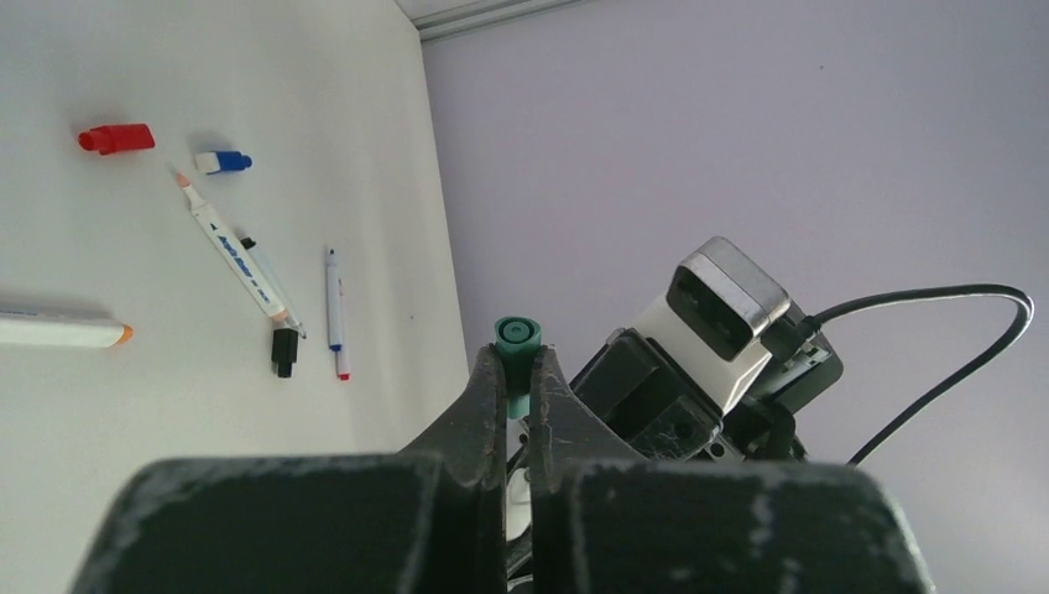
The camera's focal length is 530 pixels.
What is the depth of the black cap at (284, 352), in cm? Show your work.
Physical size: about 3.4 cm
Endpoints: (283, 378), (286, 328)
Size in pixels = sqrt((286 - 283)^2 + (378 - 328)^2) = 50 px
Depth = focal length * physical size / size in pixels = 530 * 3.4 / 50 = 36.0 cm
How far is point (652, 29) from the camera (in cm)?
77.8
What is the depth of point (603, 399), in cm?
23.6
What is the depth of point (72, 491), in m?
0.226
